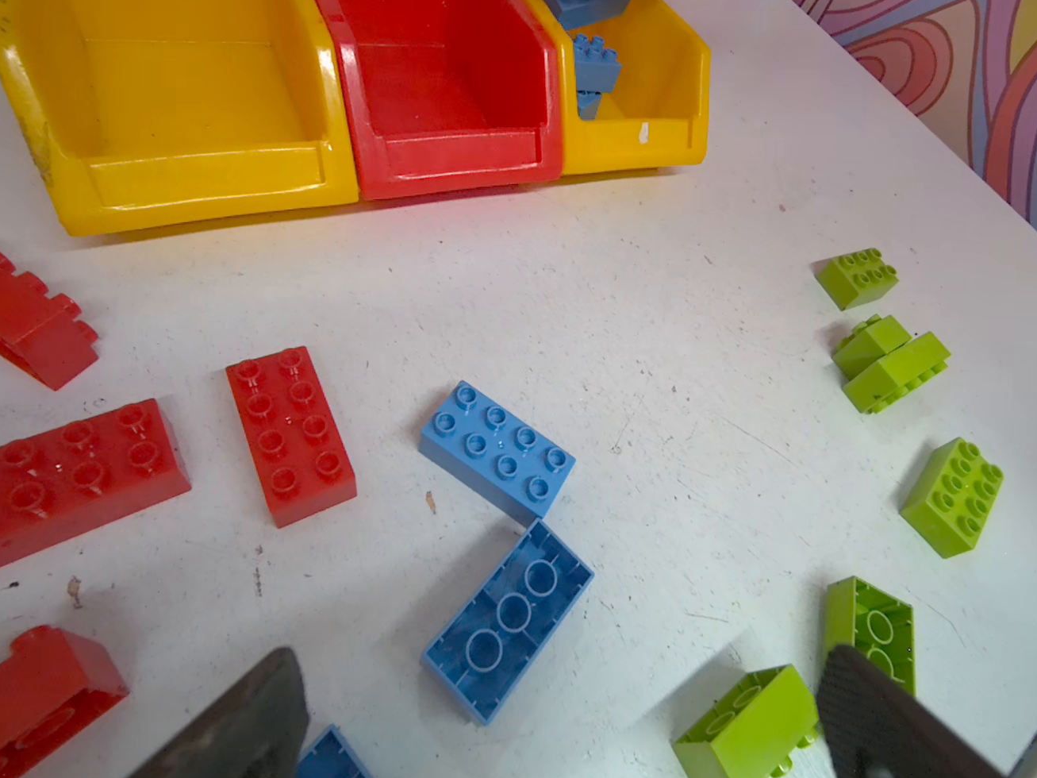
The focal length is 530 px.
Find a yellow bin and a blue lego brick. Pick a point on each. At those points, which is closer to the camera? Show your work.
Yellow bin: at (157, 36), depth ~ 31.9 cm
Blue lego brick: at (485, 648), depth ~ 19.8 cm
Depths: 19.8 < 31.9
Answer: blue lego brick
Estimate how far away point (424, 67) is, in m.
0.387
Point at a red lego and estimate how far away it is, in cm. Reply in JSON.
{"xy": [36, 714], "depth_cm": 14.4}
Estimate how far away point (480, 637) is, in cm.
19.8
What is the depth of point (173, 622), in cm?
18.7
